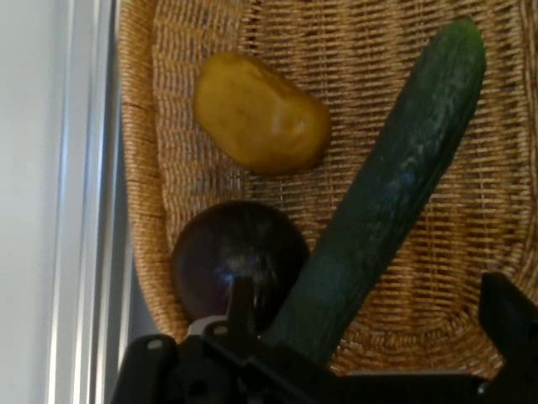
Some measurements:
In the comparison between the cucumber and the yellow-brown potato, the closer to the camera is the cucumber.
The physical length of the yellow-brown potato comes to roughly 88 mm.
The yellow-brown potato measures 57 mm across.
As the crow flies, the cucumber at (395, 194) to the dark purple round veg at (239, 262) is 88 mm.
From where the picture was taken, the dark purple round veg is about 271 mm away.
